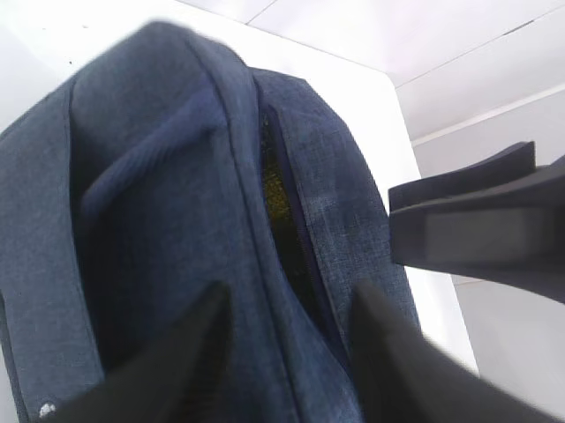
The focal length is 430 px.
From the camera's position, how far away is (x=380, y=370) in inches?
3.48

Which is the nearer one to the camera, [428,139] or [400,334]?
[400,334]

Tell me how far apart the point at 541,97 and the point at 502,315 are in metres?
0.501

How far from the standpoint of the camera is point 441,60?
733mm

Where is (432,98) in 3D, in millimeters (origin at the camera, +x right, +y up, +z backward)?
(307, 203, -895)

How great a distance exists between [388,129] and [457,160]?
0.459 m

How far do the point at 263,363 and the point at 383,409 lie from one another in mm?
31

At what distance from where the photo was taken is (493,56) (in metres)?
0.768

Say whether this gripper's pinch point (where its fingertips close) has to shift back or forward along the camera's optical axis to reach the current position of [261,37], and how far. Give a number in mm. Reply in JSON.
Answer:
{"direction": "forward", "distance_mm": 387}

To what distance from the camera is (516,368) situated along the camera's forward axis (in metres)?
1.002

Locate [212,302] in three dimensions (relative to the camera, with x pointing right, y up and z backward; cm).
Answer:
(-1.6, -2.5, -10.1)

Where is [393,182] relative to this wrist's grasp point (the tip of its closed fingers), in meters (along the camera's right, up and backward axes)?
(0.165, 0.053, -0.536)

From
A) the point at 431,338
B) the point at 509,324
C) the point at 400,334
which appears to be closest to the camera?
the point at 400,334

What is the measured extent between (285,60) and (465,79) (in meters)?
0.468

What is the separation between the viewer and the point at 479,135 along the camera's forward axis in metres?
1.046

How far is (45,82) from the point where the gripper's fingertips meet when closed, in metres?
0.270

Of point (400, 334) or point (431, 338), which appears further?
point (431, 338)

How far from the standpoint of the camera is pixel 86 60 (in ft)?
1.085

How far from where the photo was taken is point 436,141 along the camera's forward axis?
1.107 meters

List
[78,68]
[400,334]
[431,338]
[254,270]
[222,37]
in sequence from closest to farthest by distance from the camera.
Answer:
[400,334], [254,270], [78,68], [222,37], [431,338]

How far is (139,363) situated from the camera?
0.257 ft

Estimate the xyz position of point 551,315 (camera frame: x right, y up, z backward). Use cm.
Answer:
(58.6, -25.7, -95.5)

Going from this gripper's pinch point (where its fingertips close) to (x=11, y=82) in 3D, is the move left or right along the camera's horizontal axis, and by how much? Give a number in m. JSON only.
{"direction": "left", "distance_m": 0.178}

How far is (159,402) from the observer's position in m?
0.066

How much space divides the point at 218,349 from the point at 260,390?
1.6 cm

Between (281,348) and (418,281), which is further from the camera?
(418,281)
